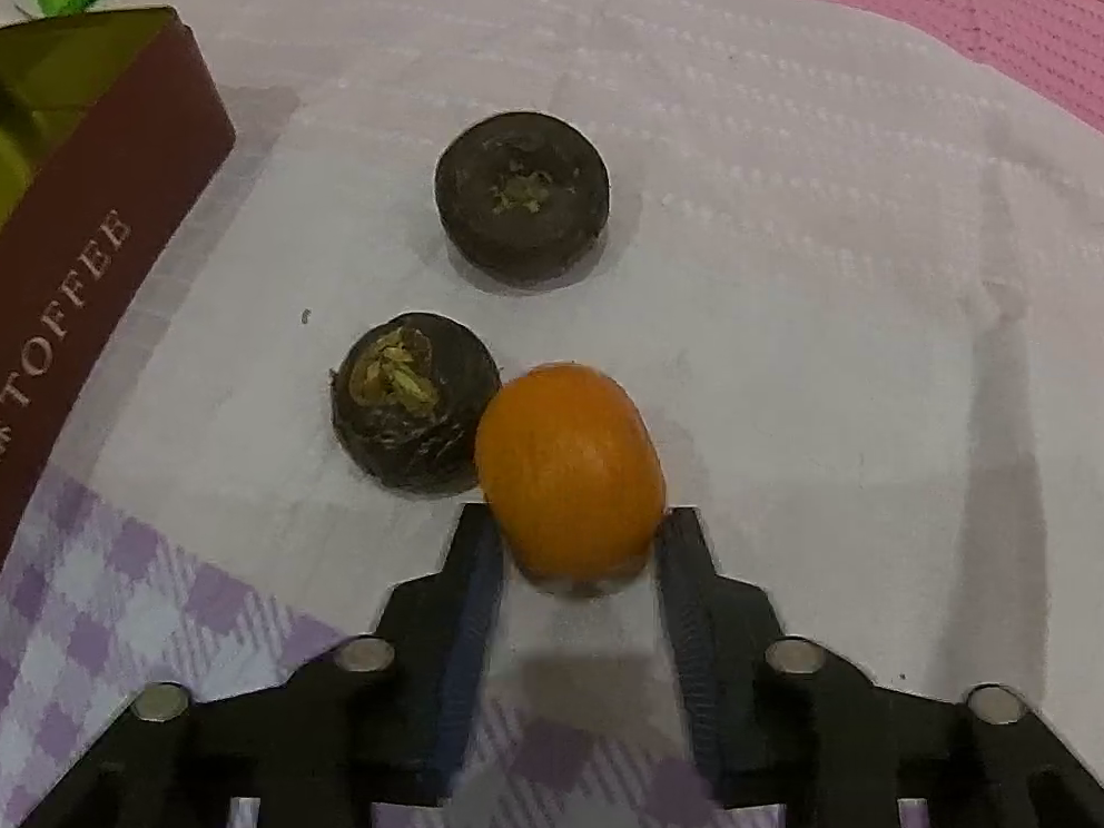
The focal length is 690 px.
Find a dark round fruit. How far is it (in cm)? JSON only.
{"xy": [519, 184], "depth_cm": 15.7}
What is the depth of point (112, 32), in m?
0.175
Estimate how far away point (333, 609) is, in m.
0.129
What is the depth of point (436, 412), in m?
0.127
